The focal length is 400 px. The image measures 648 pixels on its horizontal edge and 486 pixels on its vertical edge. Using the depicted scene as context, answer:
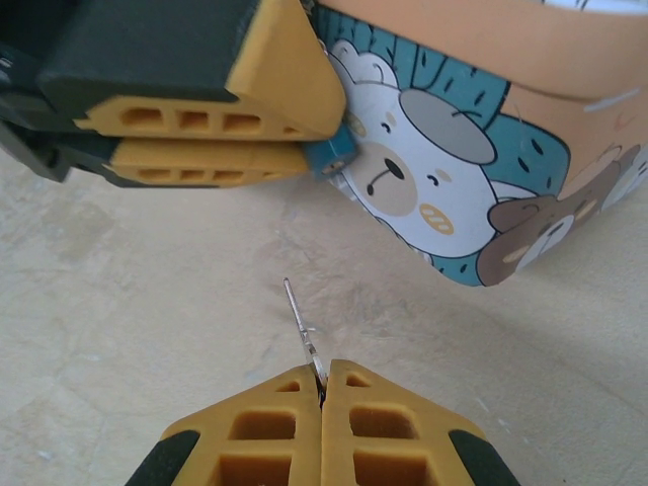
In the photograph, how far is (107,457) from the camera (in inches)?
7.08

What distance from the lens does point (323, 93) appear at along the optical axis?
11.1 cm

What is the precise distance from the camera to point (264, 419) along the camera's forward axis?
0.07 metres

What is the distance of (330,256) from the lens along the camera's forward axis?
7.82 inches

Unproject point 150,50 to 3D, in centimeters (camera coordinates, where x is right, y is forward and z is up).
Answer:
(-3.4, 7.7, 3.8)

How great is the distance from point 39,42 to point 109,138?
0.04m

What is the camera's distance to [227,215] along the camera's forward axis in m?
0.23

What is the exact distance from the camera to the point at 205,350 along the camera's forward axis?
193 millimetres

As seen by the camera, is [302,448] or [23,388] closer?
[302,448]

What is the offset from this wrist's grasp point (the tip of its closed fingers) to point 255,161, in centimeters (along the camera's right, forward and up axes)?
(-2.3, 3.0, 6.1)

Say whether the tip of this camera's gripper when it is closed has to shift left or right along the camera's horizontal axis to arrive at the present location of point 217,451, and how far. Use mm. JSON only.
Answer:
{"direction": "left", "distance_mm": 17}

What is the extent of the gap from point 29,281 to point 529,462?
291 mm

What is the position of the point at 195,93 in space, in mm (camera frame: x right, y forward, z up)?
(-27, 81, 31)

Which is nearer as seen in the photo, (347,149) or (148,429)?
(347,149)

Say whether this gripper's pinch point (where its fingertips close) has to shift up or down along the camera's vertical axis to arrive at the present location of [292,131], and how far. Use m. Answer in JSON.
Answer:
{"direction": "up", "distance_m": 0.066}

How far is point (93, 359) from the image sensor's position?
0.685ft

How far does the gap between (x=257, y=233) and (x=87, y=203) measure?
0.472 feet

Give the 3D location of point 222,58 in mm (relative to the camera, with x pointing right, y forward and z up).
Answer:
(-22, 82, 38)

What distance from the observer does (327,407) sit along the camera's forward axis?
2.81 inches

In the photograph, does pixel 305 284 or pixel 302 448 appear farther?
pixel 305 284

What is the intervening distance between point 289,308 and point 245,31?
0.13 meters

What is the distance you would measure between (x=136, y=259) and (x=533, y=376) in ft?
0.70

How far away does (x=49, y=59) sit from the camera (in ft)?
0.24

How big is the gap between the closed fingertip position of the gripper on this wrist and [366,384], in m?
0.01

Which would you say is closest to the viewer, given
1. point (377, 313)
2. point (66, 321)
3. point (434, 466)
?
point (434, 466)

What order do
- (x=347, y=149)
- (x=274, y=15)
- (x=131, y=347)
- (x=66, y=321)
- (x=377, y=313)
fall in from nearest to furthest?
(x=274, y=15) → (x=347, y=149) → (x=377, y=313) → (x=131, y=347) → (x=66, y=321)

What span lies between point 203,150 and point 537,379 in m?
0.14
